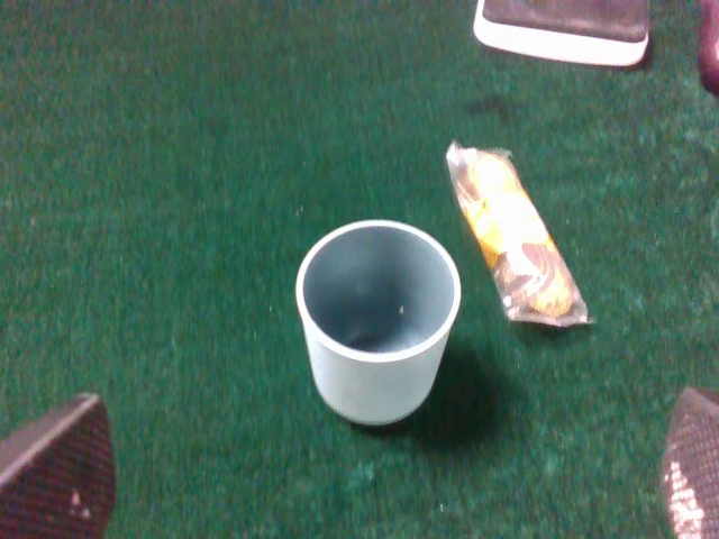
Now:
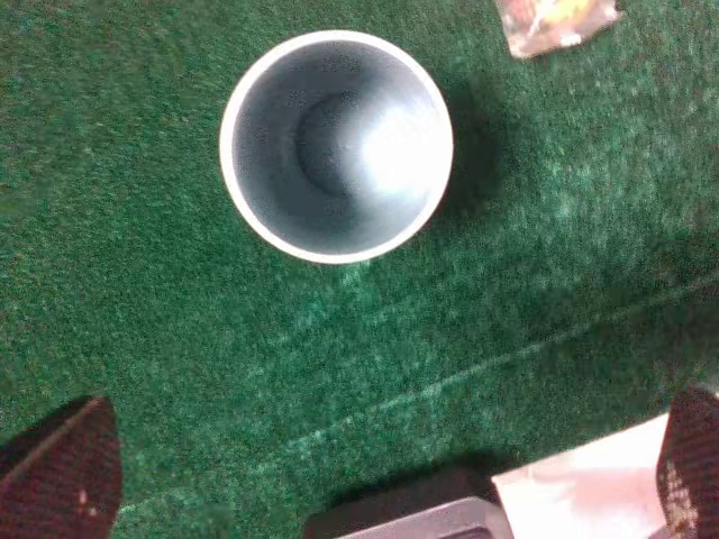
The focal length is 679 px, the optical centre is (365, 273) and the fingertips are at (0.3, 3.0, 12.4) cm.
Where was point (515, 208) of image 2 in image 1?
[507, 455]
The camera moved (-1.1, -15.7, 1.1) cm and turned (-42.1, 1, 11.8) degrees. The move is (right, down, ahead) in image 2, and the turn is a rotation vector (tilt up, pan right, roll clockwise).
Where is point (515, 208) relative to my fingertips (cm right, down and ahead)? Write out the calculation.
Same point in image 1: (507, 455)
Lens distortion: small
Without the rotation = (507, 455) rotated by (42.1, -1, -11.8) degrees = (488, -108)
Disparity in y = -108 - 208 = -316 px
Pixels from centre = -108 - 273 = -381 px
Depth = (focal length × move down - pixels from centre × move ahead) / disparity = (679 × (-15.7) - (-381) × 1.1) / (-316) = (-10660.3 - (-419.1)) / (-316) = -10241.2 / (-316) = 32.4 cm
Right of the camera = (x - centre x) × depth / focal length = (515 - 365) × 32.4 / 679 = 7.2 cm
Down from the camera = (y - centre y) × depth / focal length = (208 - 273) × 32.4 / 679 = -3.1 cm
Offset = (right, down, depth) - fingertips = (7.2, -3.1, 32.4) - (0.3, 3.0, 12.4) = (6.9, -6.1, 20.0) cm
Would the fingertips close on that exact spot? no
